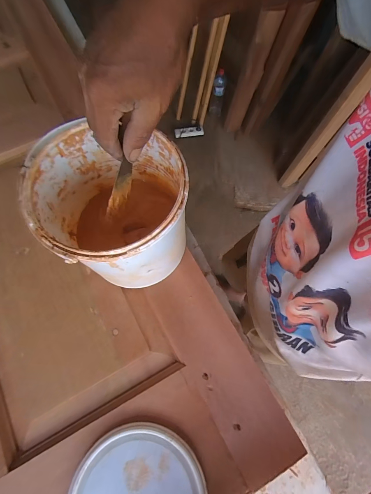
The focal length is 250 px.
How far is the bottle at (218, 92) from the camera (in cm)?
163.4
